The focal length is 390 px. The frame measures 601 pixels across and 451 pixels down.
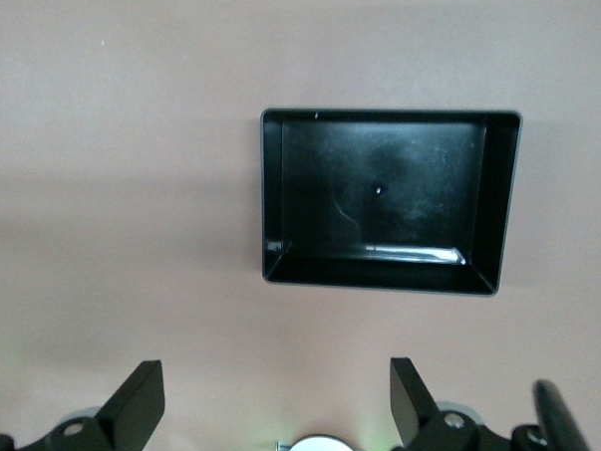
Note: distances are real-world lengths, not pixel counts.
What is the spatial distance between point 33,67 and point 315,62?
470 mm

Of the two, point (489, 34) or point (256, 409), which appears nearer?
point (489, 34)

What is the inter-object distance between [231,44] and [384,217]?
13.93 inches

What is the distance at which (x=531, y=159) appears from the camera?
556mm

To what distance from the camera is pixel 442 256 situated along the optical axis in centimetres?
61.2

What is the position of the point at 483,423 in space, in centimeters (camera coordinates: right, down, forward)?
(32.1, 34.7, 66.7)

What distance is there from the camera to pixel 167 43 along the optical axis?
59.4cm

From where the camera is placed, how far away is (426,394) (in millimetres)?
119

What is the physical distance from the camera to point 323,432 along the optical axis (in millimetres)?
723

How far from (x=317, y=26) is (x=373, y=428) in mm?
688

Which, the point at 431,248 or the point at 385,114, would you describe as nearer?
the point at 385,114

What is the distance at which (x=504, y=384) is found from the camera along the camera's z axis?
2.114ft

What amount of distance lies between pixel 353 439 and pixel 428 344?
240mm

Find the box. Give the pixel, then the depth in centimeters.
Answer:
(499, 202), 51.6 centimeters

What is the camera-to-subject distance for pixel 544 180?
1.838 ft

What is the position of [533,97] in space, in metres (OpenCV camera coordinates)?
(0.328, -0.181, 0.535)

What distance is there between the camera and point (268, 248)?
584 mm
